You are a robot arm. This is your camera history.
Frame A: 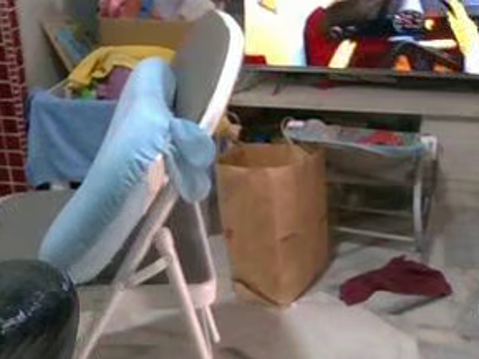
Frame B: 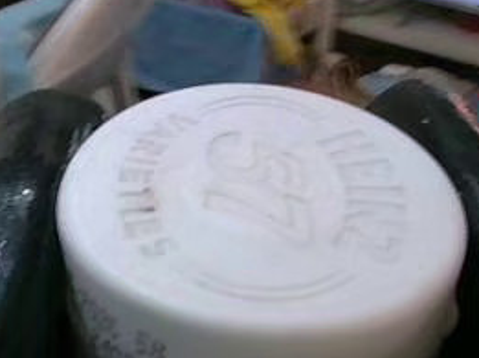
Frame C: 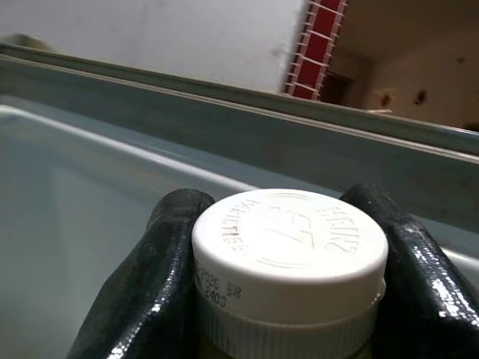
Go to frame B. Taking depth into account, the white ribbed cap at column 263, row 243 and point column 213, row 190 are 0.3 inches apart.
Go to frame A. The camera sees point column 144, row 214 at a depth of 33.7 inches.
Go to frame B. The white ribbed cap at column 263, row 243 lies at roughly 2.5 inches from the camera.
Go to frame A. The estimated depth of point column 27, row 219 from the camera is 44.0 inches.
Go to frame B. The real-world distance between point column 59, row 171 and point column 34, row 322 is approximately 0.6 inches.
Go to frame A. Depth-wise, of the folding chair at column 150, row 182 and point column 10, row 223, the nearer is the folding chair at column 150, row 182.
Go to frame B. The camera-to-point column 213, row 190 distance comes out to 2.7 inches.
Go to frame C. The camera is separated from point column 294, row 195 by 3.2 inches.
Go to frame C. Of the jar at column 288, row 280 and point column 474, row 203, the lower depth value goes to the jar at column 288, row 280.
